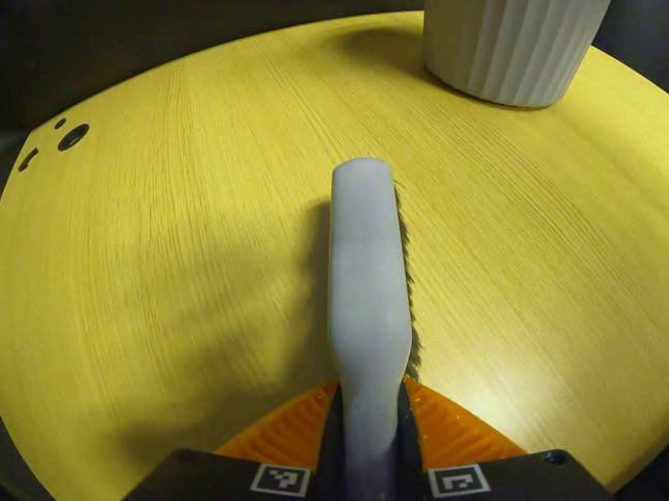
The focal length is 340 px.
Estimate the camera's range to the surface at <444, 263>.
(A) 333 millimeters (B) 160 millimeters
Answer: (B) 160 millimeters
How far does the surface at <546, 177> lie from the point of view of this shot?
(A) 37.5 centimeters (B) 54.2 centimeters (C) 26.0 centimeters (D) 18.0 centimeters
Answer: (D) 18.0 centimeters
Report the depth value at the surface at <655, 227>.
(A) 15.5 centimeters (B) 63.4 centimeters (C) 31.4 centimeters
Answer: (A) 15.5 centimeters
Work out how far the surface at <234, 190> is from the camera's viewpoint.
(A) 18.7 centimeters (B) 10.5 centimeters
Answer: (A) 18.7 centimeters
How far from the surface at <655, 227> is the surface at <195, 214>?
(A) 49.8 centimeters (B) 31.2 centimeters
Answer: (B) 31.2 centimeters
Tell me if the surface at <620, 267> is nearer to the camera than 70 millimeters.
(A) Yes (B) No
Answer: (B) No
